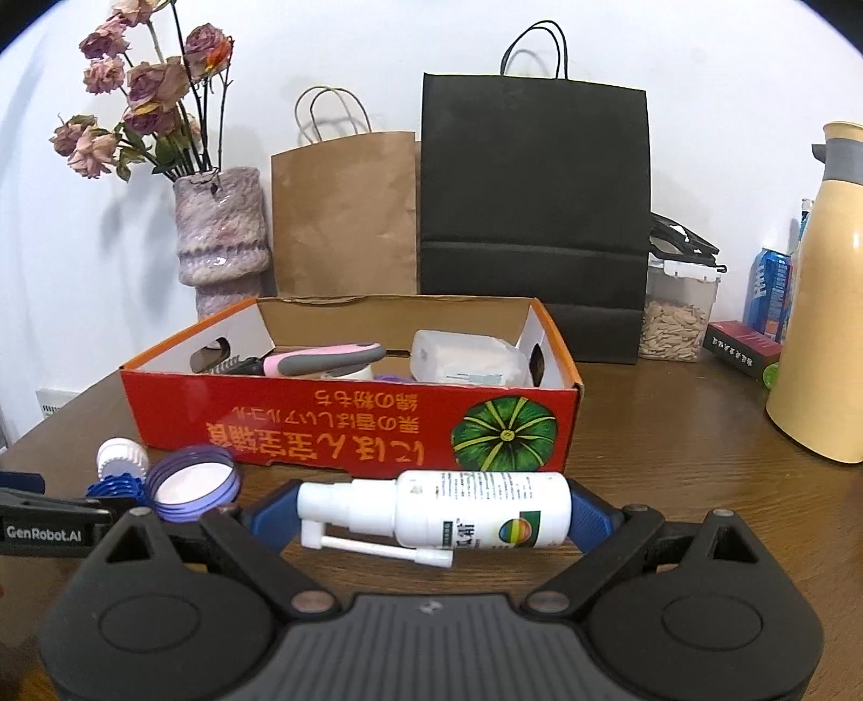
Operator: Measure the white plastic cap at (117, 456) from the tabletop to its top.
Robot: 41 millimetres
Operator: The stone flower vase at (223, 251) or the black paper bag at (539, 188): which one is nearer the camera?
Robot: The black paper bag
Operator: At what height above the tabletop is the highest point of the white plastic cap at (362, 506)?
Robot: 81 millimetres
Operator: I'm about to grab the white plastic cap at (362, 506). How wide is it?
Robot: 14 millimetres
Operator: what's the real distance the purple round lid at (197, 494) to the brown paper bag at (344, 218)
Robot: 370 millimetres
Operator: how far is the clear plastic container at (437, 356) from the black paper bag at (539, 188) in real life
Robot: 223 millimetres
